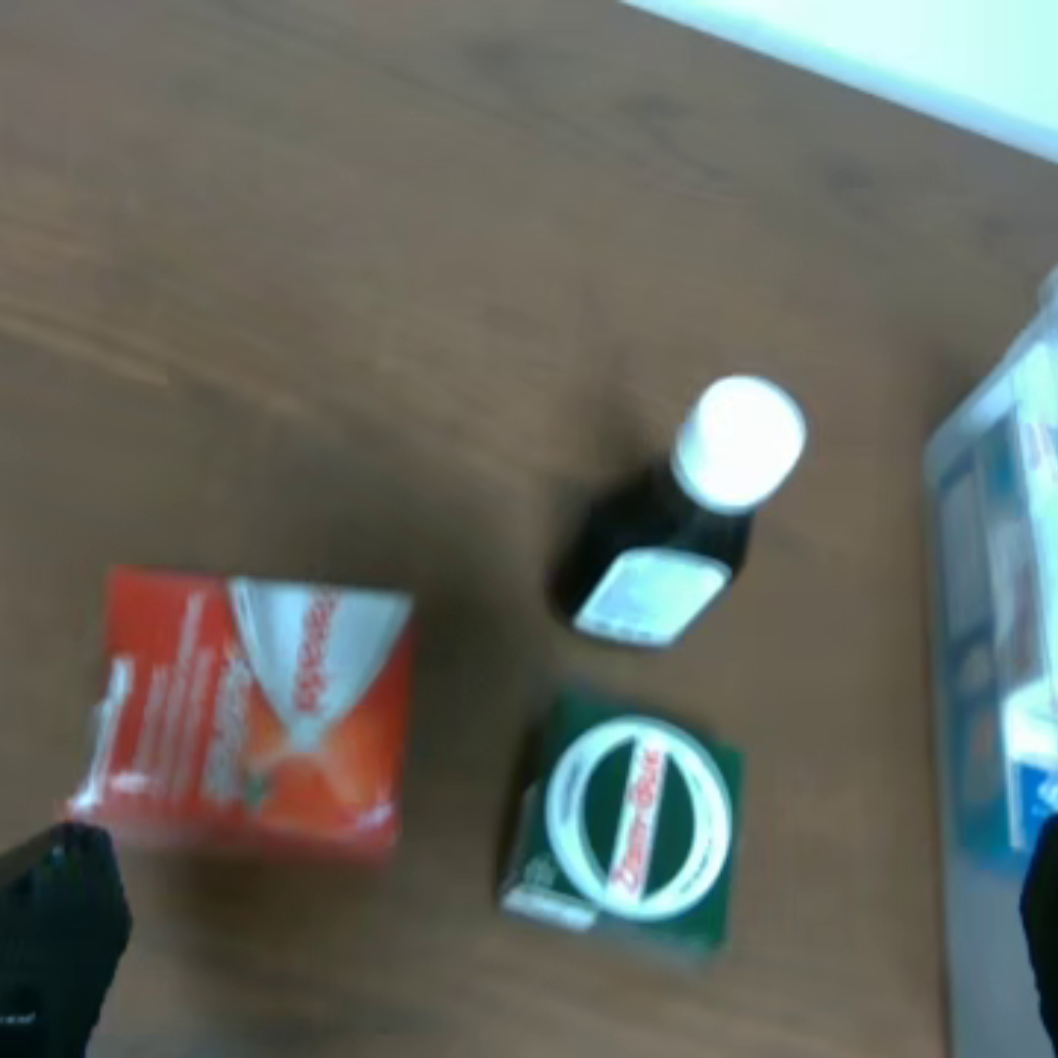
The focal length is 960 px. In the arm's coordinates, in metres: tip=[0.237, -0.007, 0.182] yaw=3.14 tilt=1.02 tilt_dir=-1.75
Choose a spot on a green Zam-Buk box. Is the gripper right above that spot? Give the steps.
Green Zam-Buk box: pixel (618, 868)
Going straight down, the gripper lands at: (338, 1012)
Gap right in the picture ≈ 0.071 m
Gap up in the picture ≈ 0.037 m
Picture right, in the arm's axes = (cos(yaw), sin(yaw)) = (cos(3.14), sin(3.14)) = (-1.000, 0.002)
Picture up, in the arm's axes = (-sin(yaw), cos(yaw)) = (-0.002, -1.000)
Move = gap right × picture right + gap up × picture up = 0.071 × (-1.000, 0.002) + 0.037 × (-0.002, -1.000) = (-0.071, -0.037) m
Goal = tip + move = (0.237, -0.007) + (-0.071, -0.037) = (0.166, -0.044) m
Length of the move = √((-0.071)² + (-0.037)²) = 0.080 m
Lined up (within 0.02 m)? 0.080 ≥ 0.02, so no
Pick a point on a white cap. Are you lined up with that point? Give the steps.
White cap: pixel (742, 430)
Going straight down, the gripper lands at: (338, 1012)
Gap right in the picture ≈ 0.077 m
Gap up in the picture ≈ 0.131 m
Picture right, in the arm's axes = (cos(yaw), sin(yaw)) = (cos(3.14), sin(3.14)) = (-1.000, 0.002)
Picture up, in the arm's axes = (-sin(yaw), cos(yaw)) = (-0.002, -1.000)
Move = gap right × picture right + gap up × picture up = 0.077 × (-1.000, 0.002) + 0.131 × (-0.002, -1.000) = (-0.077, -0.131) m
Goal = tip + move = (0.237, -0.007) + (-0.077, -0.131) = (0.160, -0.138) m
Length of the move = √((-0.077)² + (-0.131)²) = 0.152 m
Lined up (within 0.02 m)? 0.152 ≥ 0.02, so no
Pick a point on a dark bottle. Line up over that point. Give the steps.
Dark bottle: pixel (656, 553)
Going straight down, the gripper lands at: (338, 1012)
Gap right in the picture ≈ 0.071 m
Gap up in the picture ≈ 0.118 m
Picture right, in the arm's axes = (cos(yaw), sin(yaw)) = (cos(3.14), sin(3.14)) = (-1.000, 0.002)
Picture up, in the arm's axes = (-sin(yaw), cos(yaw)) = (-0.002, -1.000)
Move = gap right × picture right + gap up × picture up = 0.071 × (-1.000, 0.002) + 0.118 × (-0.002, -1.000) = (-0.071, -0.118) m
Goal = tip + move = (0.237, -0.007) + (-0.071, -0.118) = (0.166, -0.125) m
Length of the move = √((-0.071)² + (-0.118)²) = 0.138 m
Already lined up (within 0.02 m)? 0.138 ≥ 0.02, so no
